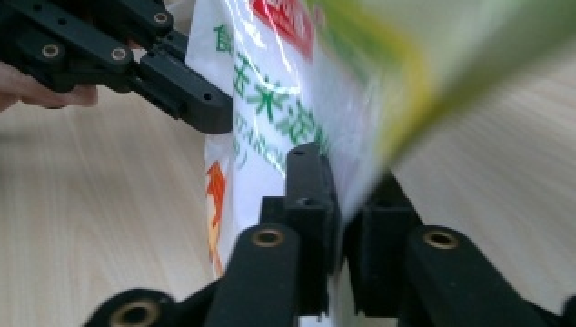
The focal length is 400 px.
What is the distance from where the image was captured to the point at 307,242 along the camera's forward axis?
0.072 metres

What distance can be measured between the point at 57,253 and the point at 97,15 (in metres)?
0.153

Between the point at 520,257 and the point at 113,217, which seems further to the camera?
the point at 113,217

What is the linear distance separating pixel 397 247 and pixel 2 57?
167mm

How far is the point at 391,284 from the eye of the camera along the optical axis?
2.87 inches

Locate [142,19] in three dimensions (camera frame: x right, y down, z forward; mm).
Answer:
(-63, -63, 169)

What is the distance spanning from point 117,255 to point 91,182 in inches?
2.73

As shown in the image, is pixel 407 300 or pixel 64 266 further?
pixel 64 266

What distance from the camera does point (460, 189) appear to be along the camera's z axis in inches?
8.09

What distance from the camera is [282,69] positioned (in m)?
0.109

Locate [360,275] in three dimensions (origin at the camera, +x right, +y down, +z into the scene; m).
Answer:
(0.013, 0.021, 0.074)

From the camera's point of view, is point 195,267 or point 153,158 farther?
point 153,158

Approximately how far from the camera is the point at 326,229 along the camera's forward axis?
0.072 m

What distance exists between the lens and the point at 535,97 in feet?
0.750

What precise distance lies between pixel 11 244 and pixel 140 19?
0.189m

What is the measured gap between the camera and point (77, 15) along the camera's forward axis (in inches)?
7.07

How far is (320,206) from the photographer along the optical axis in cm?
7.1
